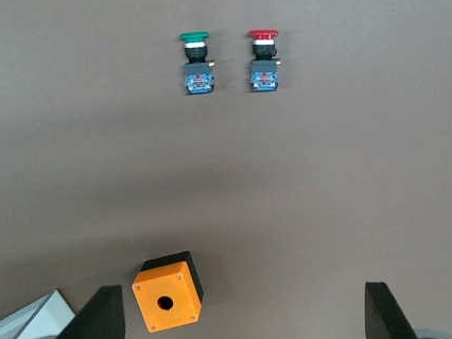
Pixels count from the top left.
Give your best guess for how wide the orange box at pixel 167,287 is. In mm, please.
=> 89mm
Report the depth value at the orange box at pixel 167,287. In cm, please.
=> 55.6cm
